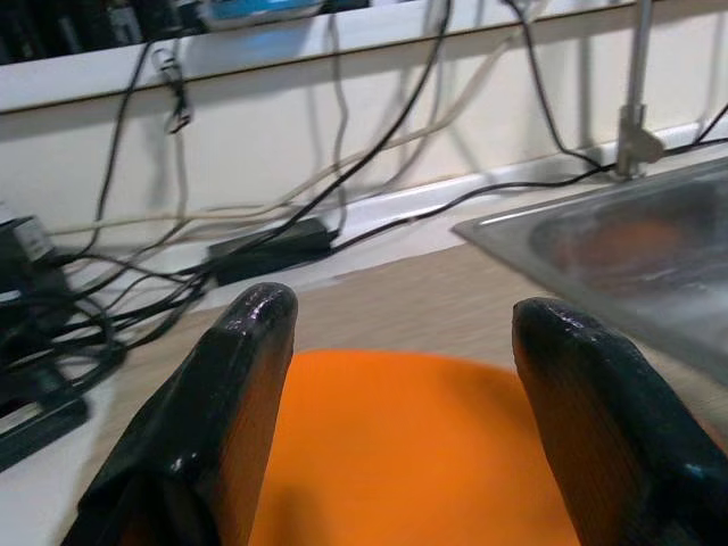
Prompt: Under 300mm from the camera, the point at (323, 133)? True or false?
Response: false

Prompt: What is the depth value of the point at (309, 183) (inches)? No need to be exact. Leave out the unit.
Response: 20

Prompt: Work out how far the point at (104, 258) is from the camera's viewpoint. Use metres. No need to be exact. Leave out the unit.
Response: 0.47

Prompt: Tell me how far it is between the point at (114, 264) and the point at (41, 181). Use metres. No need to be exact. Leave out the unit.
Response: 0.11

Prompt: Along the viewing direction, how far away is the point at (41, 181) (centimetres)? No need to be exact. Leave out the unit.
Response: 47

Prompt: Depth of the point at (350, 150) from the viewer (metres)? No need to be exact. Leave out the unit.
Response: 0.54

